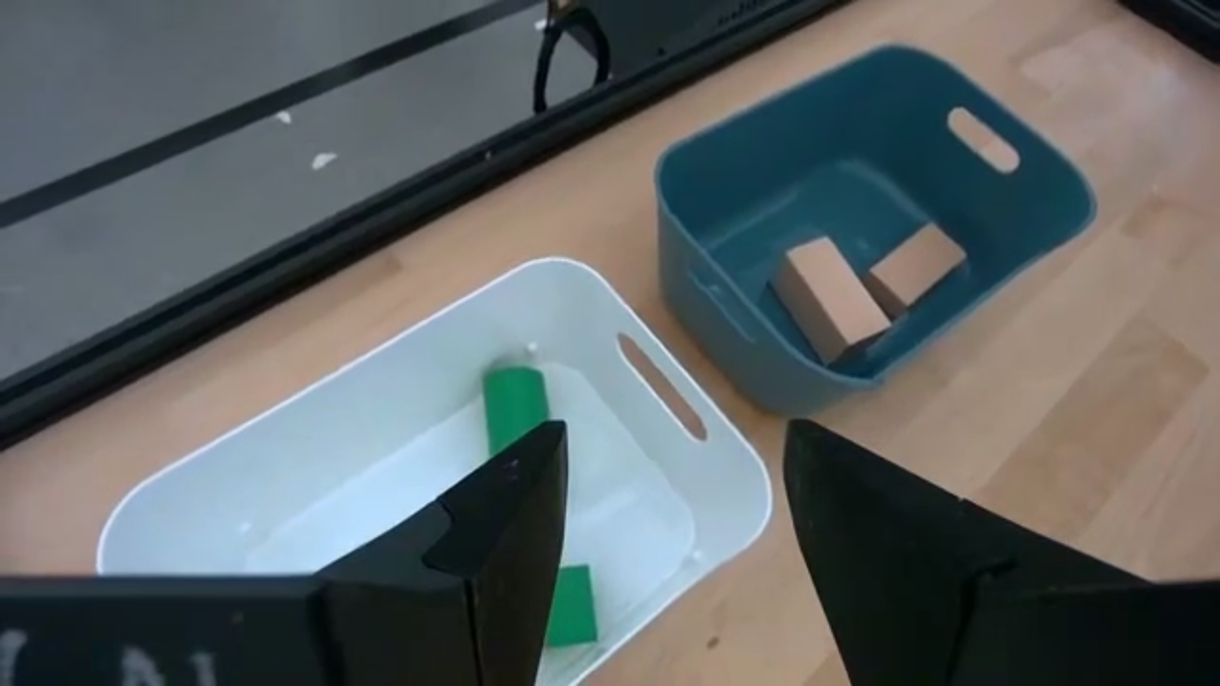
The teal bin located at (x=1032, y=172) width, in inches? 8.3 in.
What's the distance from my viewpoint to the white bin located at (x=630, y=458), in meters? 0.305 m.
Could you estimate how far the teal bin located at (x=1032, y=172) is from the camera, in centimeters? 32.9 cm.
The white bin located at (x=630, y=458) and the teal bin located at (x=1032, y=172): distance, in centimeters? 26.5 cm.
